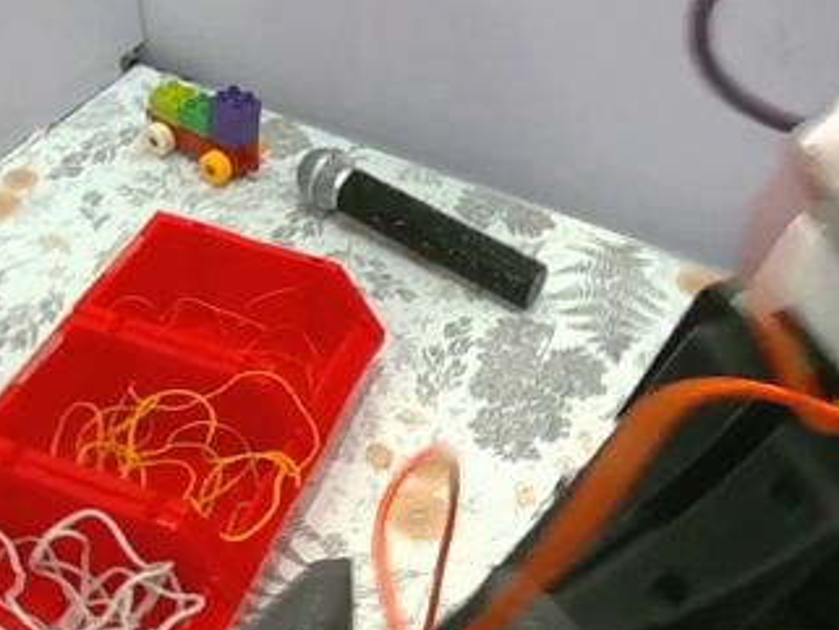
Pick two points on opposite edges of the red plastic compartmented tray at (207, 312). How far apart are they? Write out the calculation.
Actual size ≈ 18.8 cm
Edge pixels: (10, 384), (249, 587)
Apparent size = √((249 - 10)² + (587 - 384)²) = 314 px
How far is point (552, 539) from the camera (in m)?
0.229
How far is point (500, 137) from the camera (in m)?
0.948
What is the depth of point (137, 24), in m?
1.012
